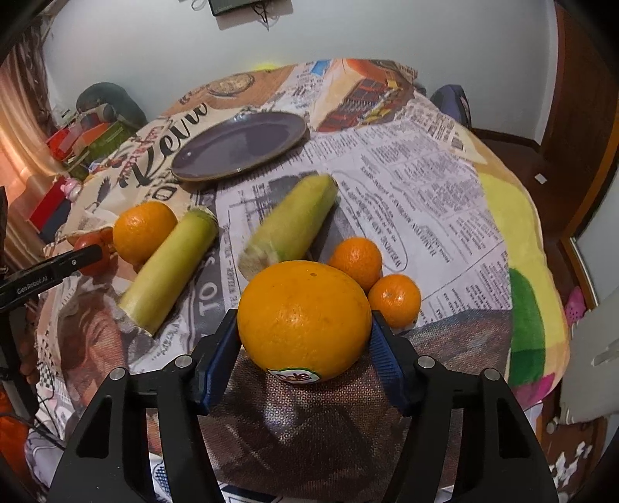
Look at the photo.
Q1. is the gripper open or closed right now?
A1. it's partly open, with its jaws around a round orange fruit.

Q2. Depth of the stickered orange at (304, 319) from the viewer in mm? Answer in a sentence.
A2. The image puts the stickered orange at (304, 319) at a depth of 89 millimeters.

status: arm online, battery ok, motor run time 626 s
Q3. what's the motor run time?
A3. the motor run time is 626 s.

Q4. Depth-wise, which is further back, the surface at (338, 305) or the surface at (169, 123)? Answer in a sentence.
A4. Checking the surface at (338, 305) against the surface at (169, 123), the farther from the camera turns out to be the surface at (169, 123).

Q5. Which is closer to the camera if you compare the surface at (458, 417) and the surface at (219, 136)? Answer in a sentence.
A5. Depth-wise, of the surface at (458, 417) and the surface at (219, 136), the nearer is the surface at (458, 417).

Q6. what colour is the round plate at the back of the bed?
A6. it's dark grey.

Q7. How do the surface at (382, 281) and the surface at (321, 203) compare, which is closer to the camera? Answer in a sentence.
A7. Of the surface at (382, 281) and the surface at (321, 203), the one in front from the camera's view is the surface at (382, 281).

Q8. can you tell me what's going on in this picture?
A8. a gripper is holding an orange fruit over a bed with a patterned cover, where there are more orange fruits, two pale green stalk-like pieces and a dark plate.

